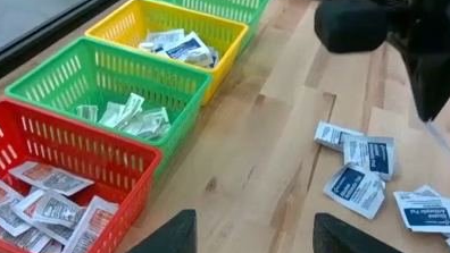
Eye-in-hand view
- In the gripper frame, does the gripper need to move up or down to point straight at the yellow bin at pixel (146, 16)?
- For pointing at the yellow bin at pixel (146, 16), the required vertical shift in the tool frame is up.
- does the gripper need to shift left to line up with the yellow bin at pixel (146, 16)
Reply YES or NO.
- YES
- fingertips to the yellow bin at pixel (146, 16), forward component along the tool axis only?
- The yellow bin at pixel (146, 16) is 404 mm ahead.
